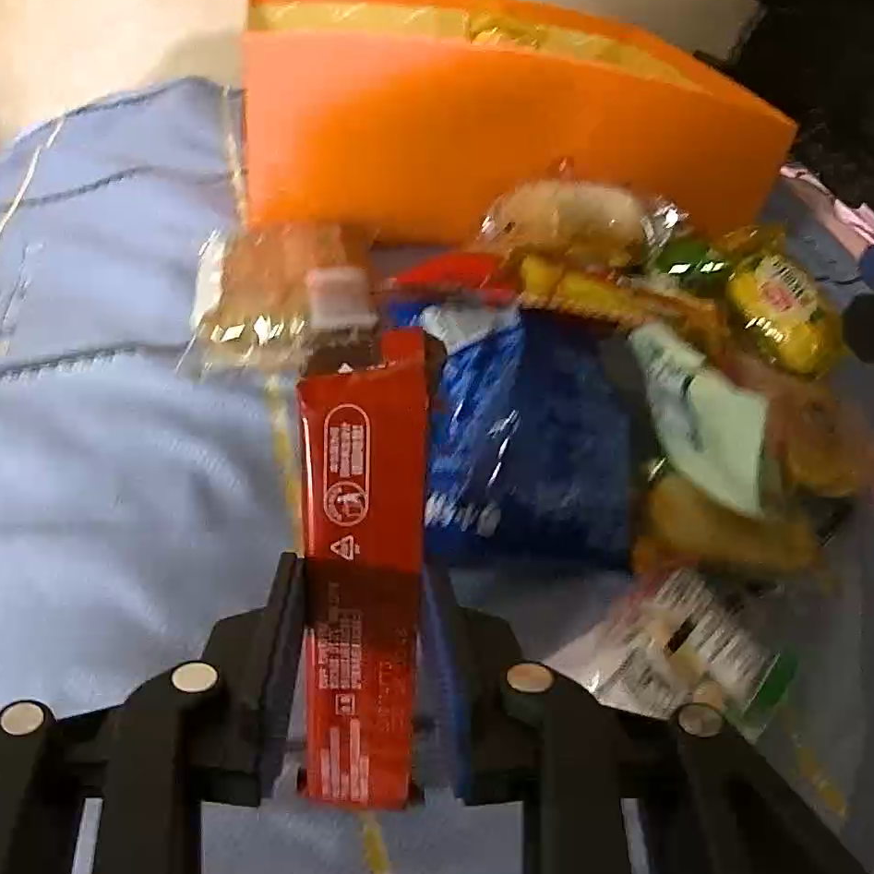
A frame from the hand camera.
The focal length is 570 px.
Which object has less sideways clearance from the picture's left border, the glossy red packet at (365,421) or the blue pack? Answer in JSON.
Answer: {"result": "the glossy red packet"}
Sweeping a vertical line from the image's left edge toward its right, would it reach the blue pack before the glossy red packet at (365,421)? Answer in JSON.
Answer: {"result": "no"}
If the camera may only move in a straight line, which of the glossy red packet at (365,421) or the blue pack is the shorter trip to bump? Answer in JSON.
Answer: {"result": "the glossy red packet"}
